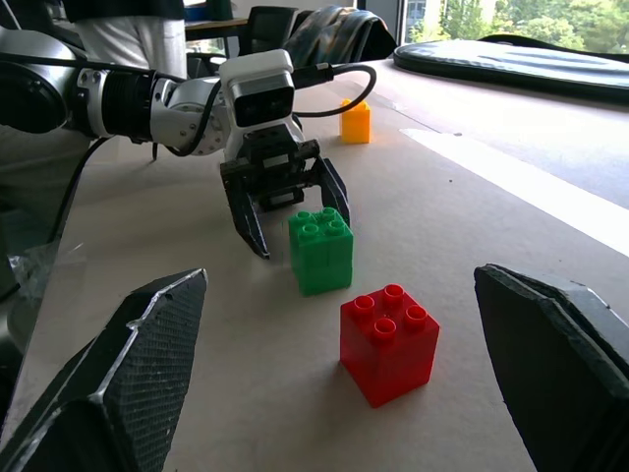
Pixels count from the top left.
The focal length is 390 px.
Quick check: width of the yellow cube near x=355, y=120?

32 mm

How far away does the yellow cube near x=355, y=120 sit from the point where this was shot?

417 mm

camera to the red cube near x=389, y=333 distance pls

151 mm

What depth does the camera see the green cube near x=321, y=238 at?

215 mm

